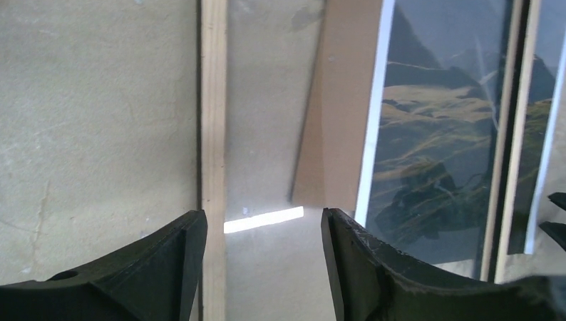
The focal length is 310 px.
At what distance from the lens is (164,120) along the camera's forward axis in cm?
19.8

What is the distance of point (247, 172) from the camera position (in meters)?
0.226

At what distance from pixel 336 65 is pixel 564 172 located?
0.401m

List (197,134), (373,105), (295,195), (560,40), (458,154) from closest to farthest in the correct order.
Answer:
1. (197,134)
2. (295,195)
3. (373,105)
4. (458,154)
5. (560,40)

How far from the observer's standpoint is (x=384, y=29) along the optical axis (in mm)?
260

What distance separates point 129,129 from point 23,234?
83 millimetres

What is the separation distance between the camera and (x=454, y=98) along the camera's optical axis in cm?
30.5

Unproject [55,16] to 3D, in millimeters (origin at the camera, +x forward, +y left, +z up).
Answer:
(168, 126, 80)

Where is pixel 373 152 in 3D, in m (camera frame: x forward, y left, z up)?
(0.269, -0.080, 0.007)

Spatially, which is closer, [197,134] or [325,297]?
[197,134]

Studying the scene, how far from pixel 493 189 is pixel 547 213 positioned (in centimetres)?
14.5

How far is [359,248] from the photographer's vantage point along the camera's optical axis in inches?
3.67

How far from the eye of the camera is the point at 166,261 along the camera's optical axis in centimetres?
9.5

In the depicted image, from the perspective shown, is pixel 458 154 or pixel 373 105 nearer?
pixel 373 105

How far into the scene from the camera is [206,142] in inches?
8.31

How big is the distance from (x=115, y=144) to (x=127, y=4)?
8.4cm

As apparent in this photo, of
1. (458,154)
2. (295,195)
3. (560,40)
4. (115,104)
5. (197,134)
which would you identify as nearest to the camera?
(115,104)

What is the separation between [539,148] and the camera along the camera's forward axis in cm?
38.4

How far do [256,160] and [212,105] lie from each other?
5.1 cm

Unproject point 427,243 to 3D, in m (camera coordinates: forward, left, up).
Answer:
(0.314, -0.149, -0.086)

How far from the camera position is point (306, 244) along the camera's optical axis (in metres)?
0.255

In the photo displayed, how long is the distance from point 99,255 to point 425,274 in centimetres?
19.4

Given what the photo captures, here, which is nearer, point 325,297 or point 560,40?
point 325,297
